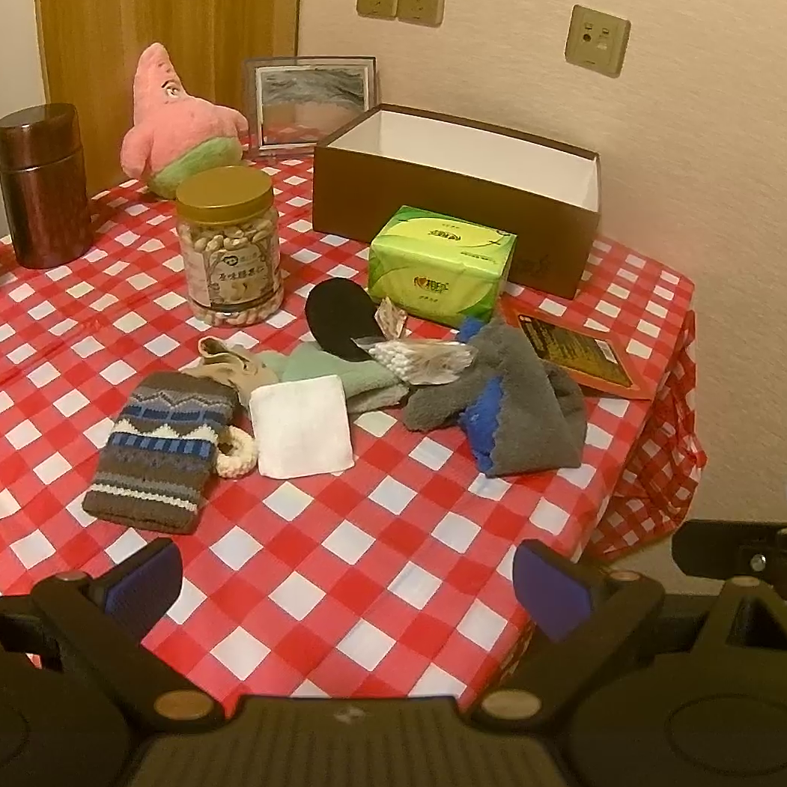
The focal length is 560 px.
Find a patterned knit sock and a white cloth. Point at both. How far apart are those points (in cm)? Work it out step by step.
Patterned knit sock: at (156, 460), depth: about 39.6 cm
White cloth: at (302, 427), depth: about 42.9 cm
Difference across the image: about 10.9 cm
Depth difference = 42.9 - 39.6 = 3.3 cm
Distance = sqrt(difference across the image^2 + depth difference^2) = sqrt(10.9^2 + 3.3^2) = 11.4 cm
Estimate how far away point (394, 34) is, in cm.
78.8
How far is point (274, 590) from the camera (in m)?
0.353
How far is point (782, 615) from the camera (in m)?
0.067
